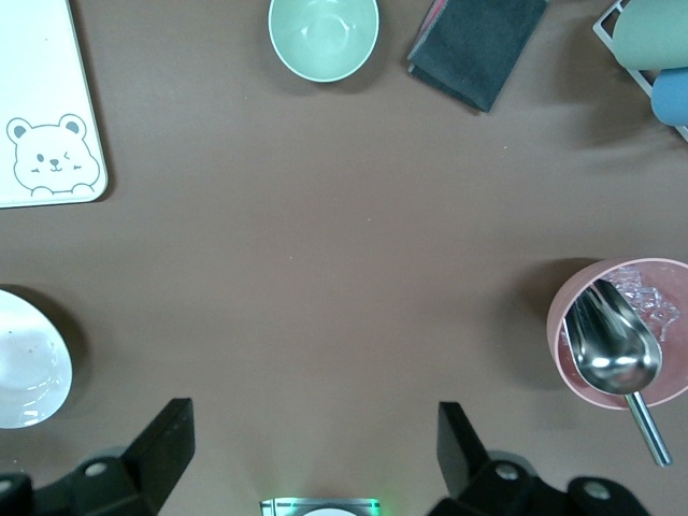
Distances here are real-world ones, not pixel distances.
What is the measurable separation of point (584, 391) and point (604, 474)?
238 millimetres

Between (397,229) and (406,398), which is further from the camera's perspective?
(406,398)

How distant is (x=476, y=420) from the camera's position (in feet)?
2.065

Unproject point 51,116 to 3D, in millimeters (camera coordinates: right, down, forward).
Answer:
(-380, -184, 529)

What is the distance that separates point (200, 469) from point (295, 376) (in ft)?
0.765

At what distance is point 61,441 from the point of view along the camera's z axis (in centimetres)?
65.9

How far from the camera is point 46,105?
52.6 centimetres

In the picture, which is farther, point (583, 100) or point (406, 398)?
point (406, 398)

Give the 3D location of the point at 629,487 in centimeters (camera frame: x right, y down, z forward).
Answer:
(44.7, 36.1, 65.2)

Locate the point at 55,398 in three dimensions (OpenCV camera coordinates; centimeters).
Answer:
(-42.5, 20.2, 60.1)

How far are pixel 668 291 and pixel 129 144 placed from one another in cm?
72.4

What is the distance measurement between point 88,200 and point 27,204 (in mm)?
86

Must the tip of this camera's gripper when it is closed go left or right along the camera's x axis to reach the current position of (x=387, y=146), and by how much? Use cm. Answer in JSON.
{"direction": "right", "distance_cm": 6.3}

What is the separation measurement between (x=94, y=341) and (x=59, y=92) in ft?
1.131

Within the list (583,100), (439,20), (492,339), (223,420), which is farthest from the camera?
(223,420)

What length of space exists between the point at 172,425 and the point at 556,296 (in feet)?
1.731

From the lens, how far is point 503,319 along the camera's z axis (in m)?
0.587

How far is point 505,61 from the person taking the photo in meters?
0.490

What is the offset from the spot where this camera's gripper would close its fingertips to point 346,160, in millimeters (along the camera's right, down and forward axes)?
(11, -187, 373)

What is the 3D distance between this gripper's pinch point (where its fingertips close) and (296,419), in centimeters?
51.3

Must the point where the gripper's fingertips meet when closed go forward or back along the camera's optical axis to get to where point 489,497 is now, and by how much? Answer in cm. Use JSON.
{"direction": "back", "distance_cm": 7.0}

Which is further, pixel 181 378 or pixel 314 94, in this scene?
pixel 181 378

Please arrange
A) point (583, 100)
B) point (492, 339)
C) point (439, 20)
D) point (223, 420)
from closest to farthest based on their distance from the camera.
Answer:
point (439, 20), point (583, 100), point (492, 339), point (223, 420)

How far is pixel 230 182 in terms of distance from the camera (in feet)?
1.797

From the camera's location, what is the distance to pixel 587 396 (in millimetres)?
518

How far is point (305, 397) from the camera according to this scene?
62.7 centimetres

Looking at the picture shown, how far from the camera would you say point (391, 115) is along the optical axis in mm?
521
